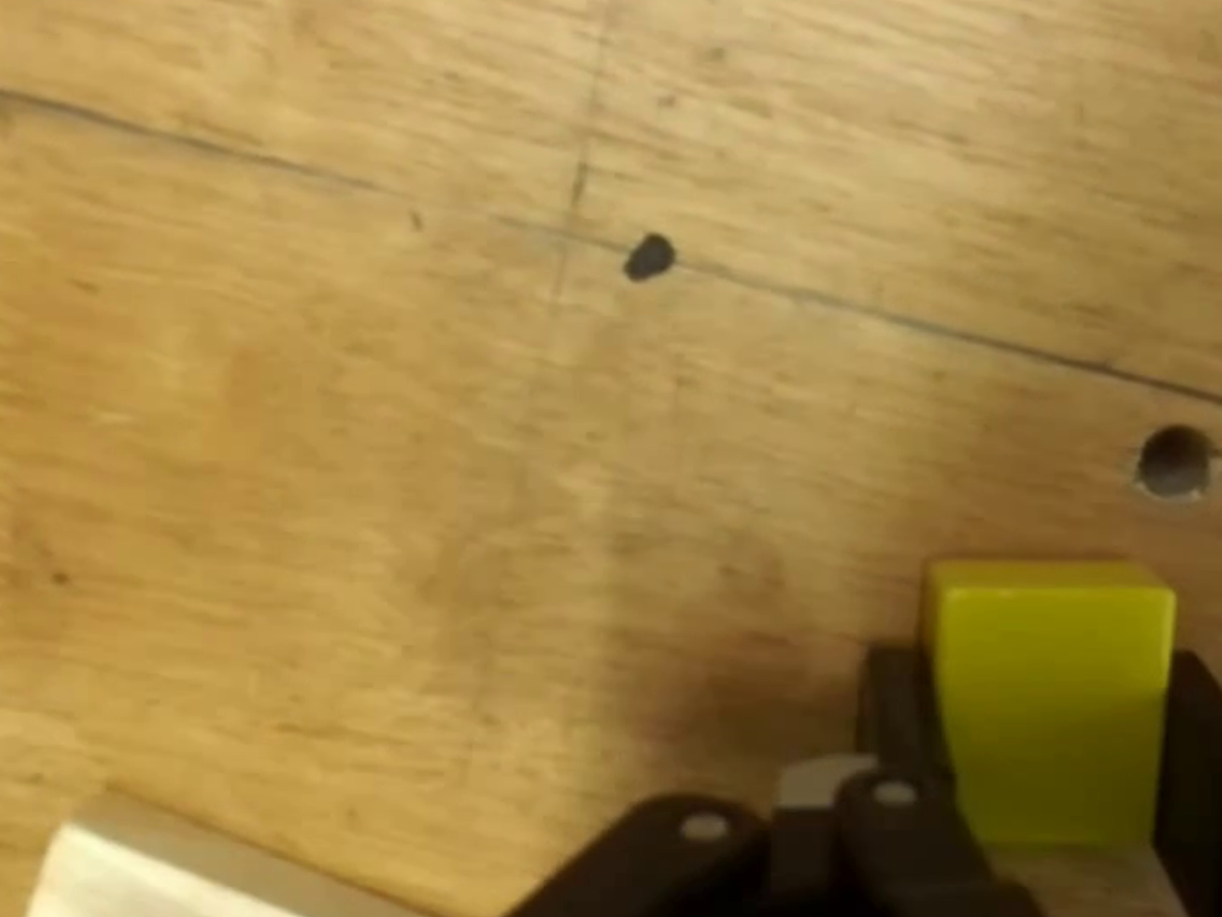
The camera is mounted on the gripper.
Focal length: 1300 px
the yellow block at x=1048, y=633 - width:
0.027 m
